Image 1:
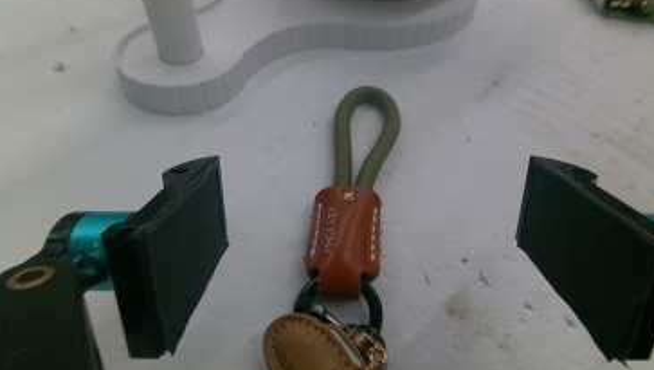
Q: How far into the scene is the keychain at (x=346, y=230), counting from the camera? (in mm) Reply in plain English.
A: Maybe 129 mm.
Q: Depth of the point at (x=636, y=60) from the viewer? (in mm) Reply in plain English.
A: Estimated at 243 mm.
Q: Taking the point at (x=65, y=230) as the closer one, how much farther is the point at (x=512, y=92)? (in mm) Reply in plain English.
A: About 129 mm further away.
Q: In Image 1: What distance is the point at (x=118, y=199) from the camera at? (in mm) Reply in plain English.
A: About 145 mm from the camera.
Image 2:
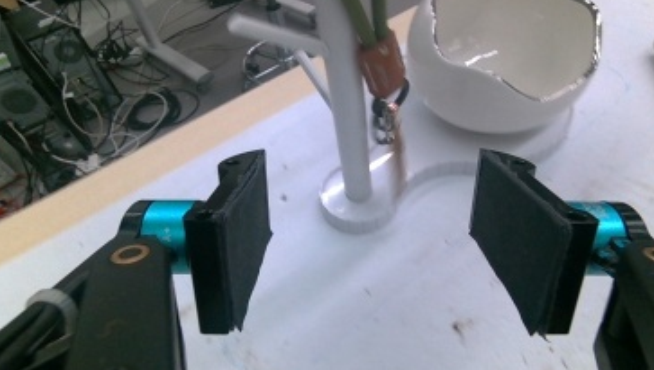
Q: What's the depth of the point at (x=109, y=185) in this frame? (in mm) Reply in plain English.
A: It's 356 mm away.
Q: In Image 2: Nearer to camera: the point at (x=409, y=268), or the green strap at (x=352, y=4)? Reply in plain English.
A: The closer one is the green strap at (x=352, y=4).
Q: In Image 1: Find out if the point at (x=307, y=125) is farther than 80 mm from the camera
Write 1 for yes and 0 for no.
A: 1
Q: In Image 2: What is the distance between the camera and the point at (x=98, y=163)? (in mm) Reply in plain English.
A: It's 1285 mm away.
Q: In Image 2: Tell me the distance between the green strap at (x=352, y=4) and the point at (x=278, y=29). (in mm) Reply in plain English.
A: approx 37 mm
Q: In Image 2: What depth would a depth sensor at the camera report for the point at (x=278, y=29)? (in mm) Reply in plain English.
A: About 180 mm from the camera.
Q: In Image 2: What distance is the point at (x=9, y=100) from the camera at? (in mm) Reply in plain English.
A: 1162 mm from the camera.
